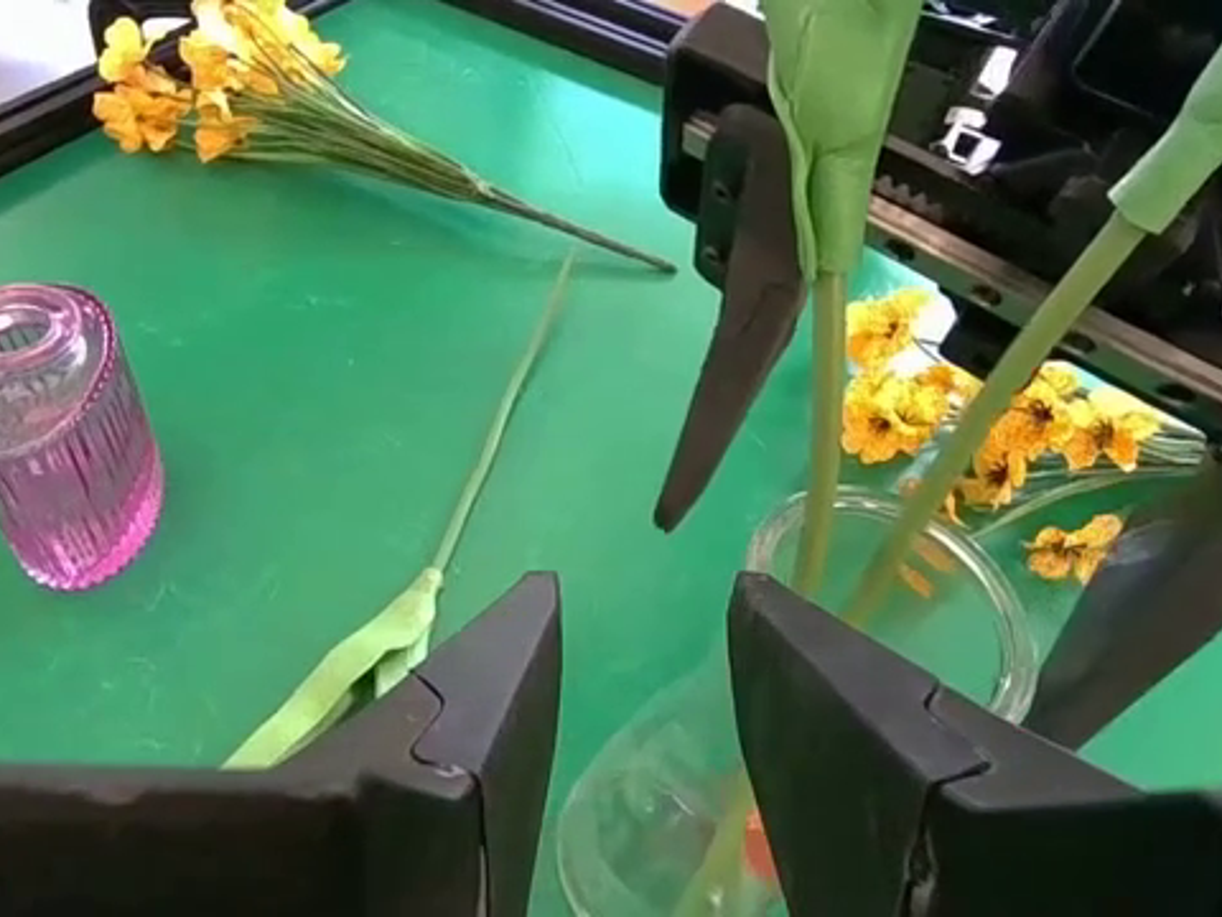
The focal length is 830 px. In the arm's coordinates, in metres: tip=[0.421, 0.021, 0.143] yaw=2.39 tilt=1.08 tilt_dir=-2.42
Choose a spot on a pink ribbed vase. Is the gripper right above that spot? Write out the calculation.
Pink ribbed vase: pixel (42, 424)
Spot straight below the gripper: (491, 904)
Gap right in the image ≈ -0.134 m
Gap up in the image ≈ 0.095 m
Image right, in the arm's axes = (cos(yaw), sin(yaw)) = (cos(2.39), sin(2.39)) = (-0.731, 0.683)
Image up, in the arm's axes = (-sin(yaw), cos(yaw)) = (-0.683, -0.731)
Move = gap right × image right + gap up × image up = -0.134 × (-0.731, 0.683) + 0.095 × (-0.683, -0.731) = (0.033, -0.161) m
New position = tip + move = (0.421, 0.021) + (0.033, -0.161) = (0.454, -0.140) m
Distance to move = √(0.033² + (-0.161)²) = 0.164 m
Lined up (within 0.02 m)? 0.164 ≥ 0.02, so no
